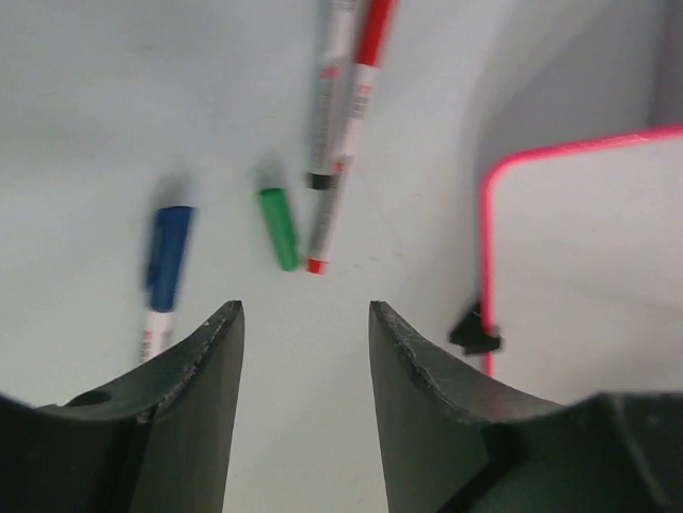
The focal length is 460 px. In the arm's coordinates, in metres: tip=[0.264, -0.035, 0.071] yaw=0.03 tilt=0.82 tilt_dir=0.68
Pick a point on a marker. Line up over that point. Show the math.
Marker: pixel (175, 216)
Going straight down, the gripper lands at: (208, 256)
Offset right in the image ≈ -0.016 m
Offset up in the image ≈ 0.023 m
Image right, in the arm's axes = (cos(yaw), sin(yaw)) = (cos(0.03), sin(0.03)) = (1.000, 0.030)
Image up, in the arm's axes = (-sin(yaw), cos(yaw)) = (-0.030, 1.000)
Move = offset right × image right + offset up × image up = -0.016 × (1.000, 0.030) + 0.023 × (-0.030, 1.000) = (-0.017, 0.023) m
Target = tip + move = (0.264, -0.035) + (-0.017, 0.023) = (0.247, -0.012) m
Distance to move = √((-0.017)² + 0.023²) = 0.029 m
Lined up before moving (within 0.02 m)? 0.029 ≥ 0.02, so no
